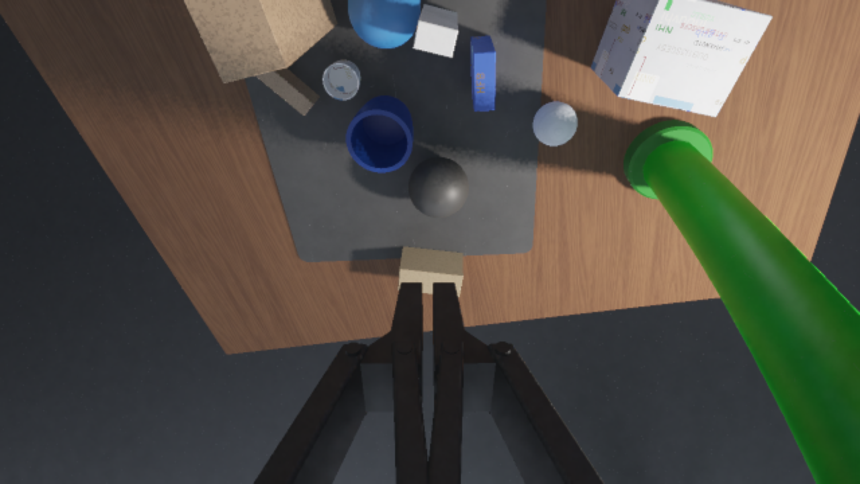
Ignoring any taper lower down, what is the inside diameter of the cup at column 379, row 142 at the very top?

roughly 2.3 inches

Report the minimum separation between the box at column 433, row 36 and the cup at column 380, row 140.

roughly 2.8 inches

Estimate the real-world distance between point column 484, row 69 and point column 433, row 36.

roughly 2.3 inches

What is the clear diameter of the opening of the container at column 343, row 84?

roughly 1.4 inches

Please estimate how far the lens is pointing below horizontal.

roughly 55°

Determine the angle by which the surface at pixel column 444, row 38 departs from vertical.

roughly 90°

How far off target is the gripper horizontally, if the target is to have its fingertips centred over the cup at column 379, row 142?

roughly 3.6 inches

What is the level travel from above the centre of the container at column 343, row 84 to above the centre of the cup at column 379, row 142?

roughly 2.5 inches

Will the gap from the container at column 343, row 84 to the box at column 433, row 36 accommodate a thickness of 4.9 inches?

no

